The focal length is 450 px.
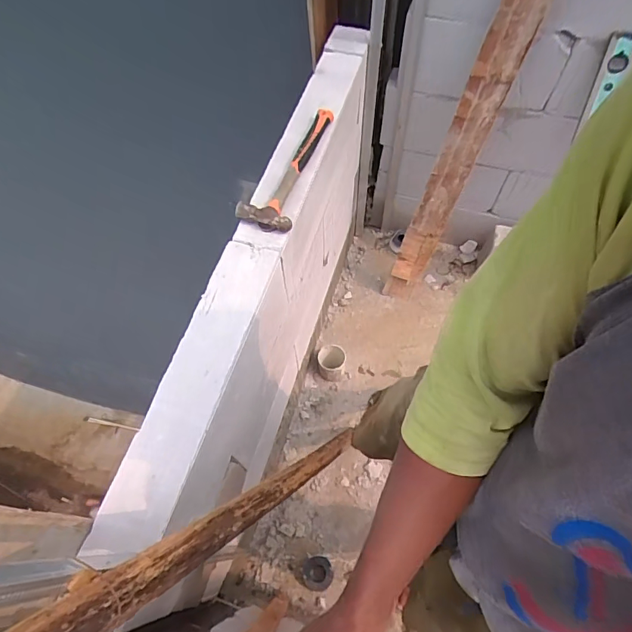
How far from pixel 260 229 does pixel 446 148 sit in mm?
724

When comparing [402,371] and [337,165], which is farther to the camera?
[402,371]

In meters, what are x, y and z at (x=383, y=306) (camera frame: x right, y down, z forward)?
(0.265, -0.039, 1.757)

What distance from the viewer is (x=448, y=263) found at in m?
1.814

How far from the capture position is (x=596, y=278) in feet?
0.753

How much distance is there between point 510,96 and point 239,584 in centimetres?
152.0

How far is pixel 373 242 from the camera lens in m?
1.898

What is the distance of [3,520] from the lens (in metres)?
0.460

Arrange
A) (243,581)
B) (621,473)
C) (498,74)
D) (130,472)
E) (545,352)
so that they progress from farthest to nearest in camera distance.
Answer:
(243,581) → (498,74) → (130,472) → (545,352) → (621,473)

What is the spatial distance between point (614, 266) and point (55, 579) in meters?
0.430

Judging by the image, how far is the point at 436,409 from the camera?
15.77 inches

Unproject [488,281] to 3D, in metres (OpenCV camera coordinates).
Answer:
(0.136, -0.027, 0.352)

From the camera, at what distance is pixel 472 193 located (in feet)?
5.105

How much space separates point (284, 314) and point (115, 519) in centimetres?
51.1

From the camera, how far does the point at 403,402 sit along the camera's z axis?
684 millimetres

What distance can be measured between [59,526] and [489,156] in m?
1.410

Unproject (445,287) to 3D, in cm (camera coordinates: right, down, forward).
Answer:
(51.2, -11.2, 177.2)

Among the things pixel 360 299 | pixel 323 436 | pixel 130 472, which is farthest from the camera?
pixel 360 299

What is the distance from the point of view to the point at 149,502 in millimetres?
634

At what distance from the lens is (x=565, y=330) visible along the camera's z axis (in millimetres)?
278

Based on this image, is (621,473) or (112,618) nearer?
(621,473)

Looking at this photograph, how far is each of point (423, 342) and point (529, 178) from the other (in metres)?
0.657

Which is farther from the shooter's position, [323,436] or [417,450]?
[323,436]
